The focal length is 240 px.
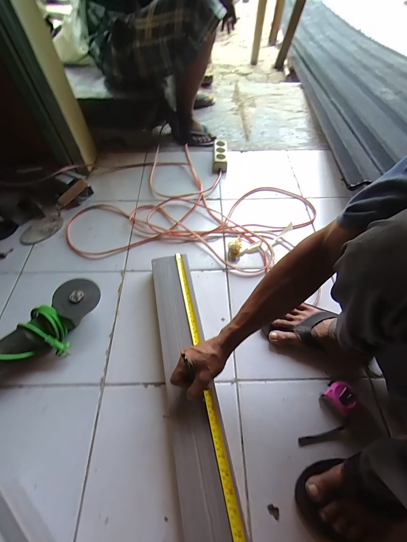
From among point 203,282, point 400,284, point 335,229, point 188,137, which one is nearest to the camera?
point 400,284

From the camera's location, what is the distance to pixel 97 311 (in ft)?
2.022

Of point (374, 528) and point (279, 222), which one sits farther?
point (279, 222)

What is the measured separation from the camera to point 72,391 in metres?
0.540

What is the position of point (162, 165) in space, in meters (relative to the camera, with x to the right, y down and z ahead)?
(-0.161, -0.415, 0.927)

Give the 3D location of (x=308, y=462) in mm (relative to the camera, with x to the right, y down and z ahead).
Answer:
(205, 375, 461)

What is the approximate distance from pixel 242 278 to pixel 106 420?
1.532 ft

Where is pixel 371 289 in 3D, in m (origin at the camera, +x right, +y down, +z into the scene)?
(0.162, 0.018, 0.226)

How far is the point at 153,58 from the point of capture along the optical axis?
0.833 m

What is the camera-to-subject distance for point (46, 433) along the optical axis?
1.593ft

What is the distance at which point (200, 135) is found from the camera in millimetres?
1019

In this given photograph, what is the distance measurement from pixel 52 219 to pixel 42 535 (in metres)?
0.757

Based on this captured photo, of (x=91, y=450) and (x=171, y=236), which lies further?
(x=171, y=236)

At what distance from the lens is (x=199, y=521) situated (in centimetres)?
38.5

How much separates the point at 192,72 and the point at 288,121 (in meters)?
0.560

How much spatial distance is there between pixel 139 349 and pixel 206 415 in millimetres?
217

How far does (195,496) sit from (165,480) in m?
0.076

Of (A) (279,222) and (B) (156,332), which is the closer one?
(B) (156,332)

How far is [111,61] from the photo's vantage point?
33.87 inches

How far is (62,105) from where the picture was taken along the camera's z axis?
0.737 m

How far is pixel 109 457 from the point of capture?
18.21 inches

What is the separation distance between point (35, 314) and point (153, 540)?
0.496 meters

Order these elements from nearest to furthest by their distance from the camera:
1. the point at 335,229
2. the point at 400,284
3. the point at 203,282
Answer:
the point at 400,284
the point at 335,229
the point at 203,282
